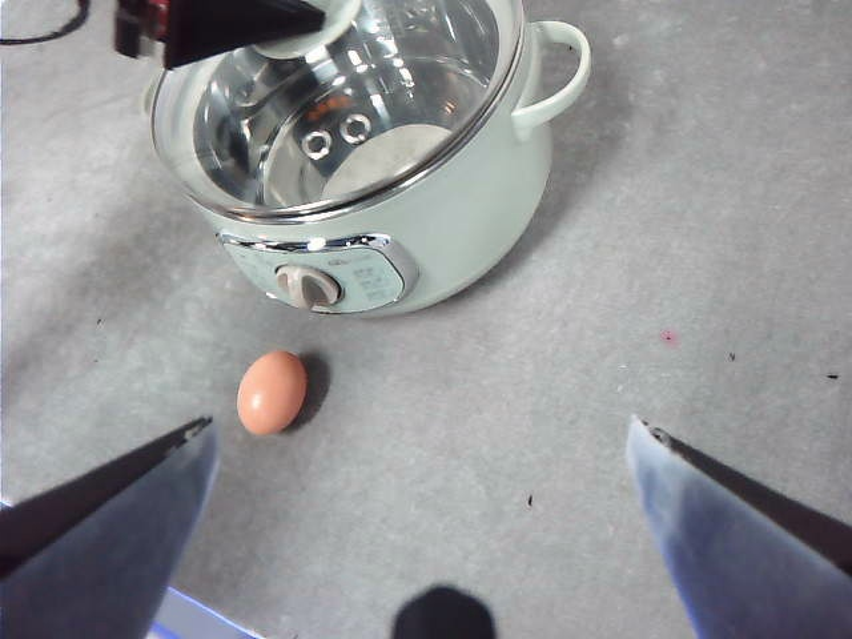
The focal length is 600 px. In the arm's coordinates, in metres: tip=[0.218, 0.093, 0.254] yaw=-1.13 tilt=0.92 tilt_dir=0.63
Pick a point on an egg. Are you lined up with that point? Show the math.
Egg: pixel (273, 392)
Going straight down, the gripper lands at: (537, 575)
Gap right in the image ~ -0.160 m
Gap up in the image ~ 0.110 m
Image right, in the arm's axes = (cos(yaw), sin(yaw)) = (cos(-1.13), sin(-1.13)) = (0.427, -0.904)
Image up, in the arm's axes = (-sin(yaw), cos(yaw)) = (0.904, 0.427)
Move = gap right * image right + gap up * image up = -0.160 * (0.427, -0.904) + 0.110 * (0.904, 0.427) = (0.031, 0.192) m
New position = tip + move = (0.218, 0.093) + (0.031, 0.192) = (0.249, 0.285) m
Length of the move = sqrt(0.031**2 + 0.192**2) = 0.194 m
Lined up (within 0.02 m)? 0.194 >= 0.02, so no
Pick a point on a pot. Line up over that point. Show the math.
Pot: pixel (466, 200)
Going straight down, the gripper lands at: (537, 575)
Gap right in the image ~ -0.015 m
Gap up in the image ~ 0.183 m
Image right, in the arm's axes = (cos(yaw), sin(yaw)) = (cos(-1.13), sin(-1.13)) = (0.427, -0.904)
Image up, in the arm's axes = (-sin(yaw), cos(yaw)) = (0.904, 0.427)
Move = gap right * image right + gap up * image up = -0.015 * (0.427, -0.904) + 0.183 * (0.904, 0.427) = (0.159, 0.092) m
New position = tip + move = (0.218, 0.093) + (0.159, 0.092) = (0.377, 0.185) m
Length of the move = sqrt(0.159**2 + 0.092**2) = 0.184 m
Lined up before the move (within 0.02 m)? 0.184 >= 0.02, so no
